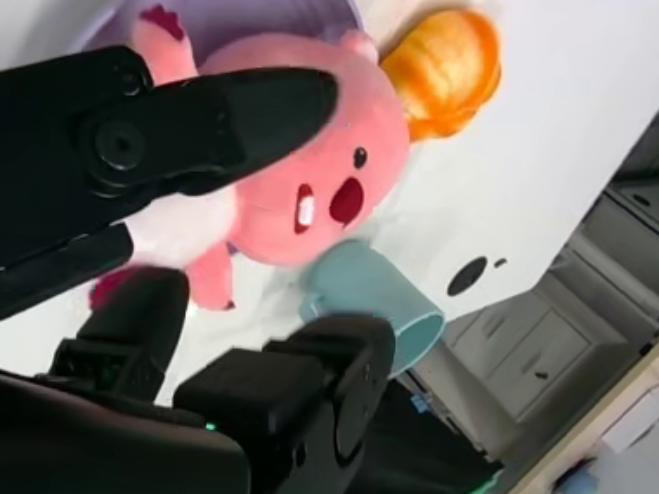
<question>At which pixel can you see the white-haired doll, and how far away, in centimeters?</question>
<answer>Not in frame.</answer>
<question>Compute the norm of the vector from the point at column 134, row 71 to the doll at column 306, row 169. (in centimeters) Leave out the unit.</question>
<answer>21</answer>
